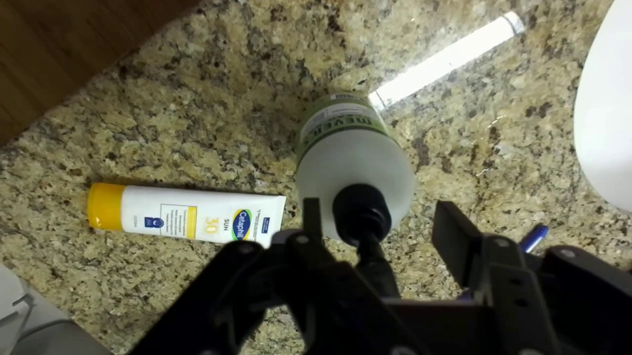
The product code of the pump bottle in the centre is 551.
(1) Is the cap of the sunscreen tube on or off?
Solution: The cap is on.
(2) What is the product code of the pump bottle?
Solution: The product code is 551.
(3) Which has the larger distance to the camera, the spot at [575, 198] or the spot at [429, 78]?
Solution: spot at [575, 198]
(4) How far would I have to move to get from the spot at [429, 78] to the yellow-capped tube at pixel [197, 213] in a straight line? (Unit: centimeters)
Solution: 22.5
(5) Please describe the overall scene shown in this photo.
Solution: The photo looks down on a speckled stone countertop, with a pump bottle near the centre and a white tube with a yellow cap lying to its left. Black gripper fingers extend into view from the lower edge. A bright strip of reflected light, a blue object and part of a white round item are also visible on the right side.
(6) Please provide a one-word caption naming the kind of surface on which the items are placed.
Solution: Countertop
